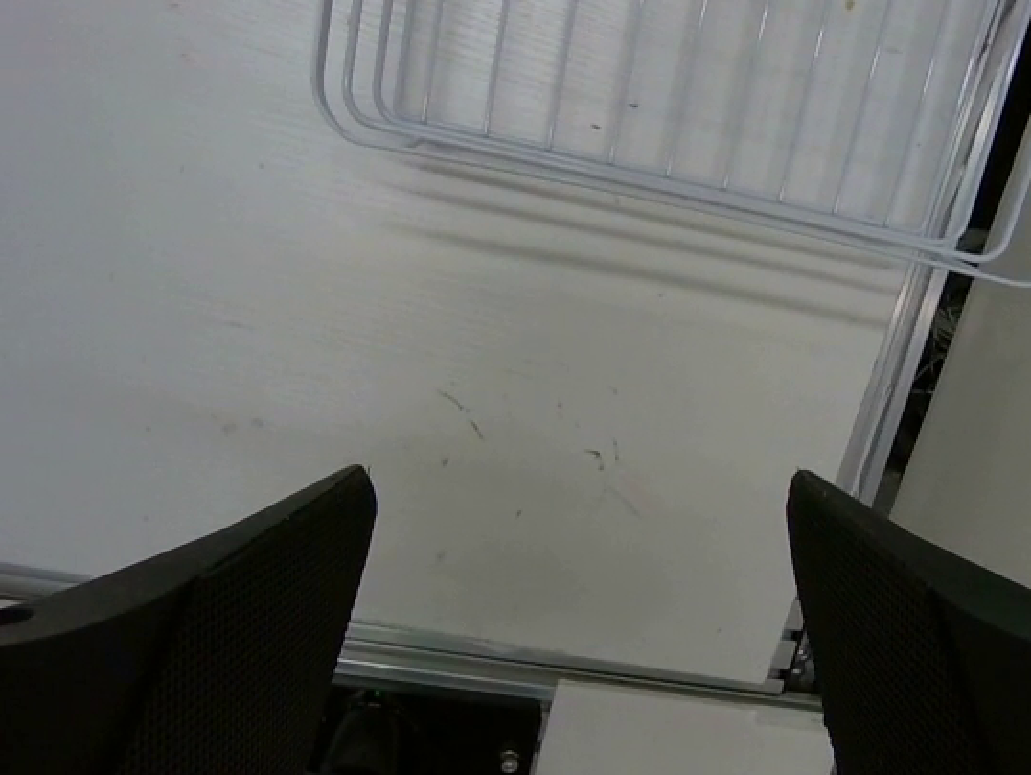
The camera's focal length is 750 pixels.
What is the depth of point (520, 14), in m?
0.364
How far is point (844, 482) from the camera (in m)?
0.455
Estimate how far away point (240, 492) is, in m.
0.406
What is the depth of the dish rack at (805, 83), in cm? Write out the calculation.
Real size ≈ 35.6 cm
Edge pixels: (322, 107), (999, 107)
Size in pixels = 999 − 322 = 677 px
Distance from the camera = focal length × real size ÷ size in pixels = 750 × 35.6 ÷ 677 = 39.4 cm
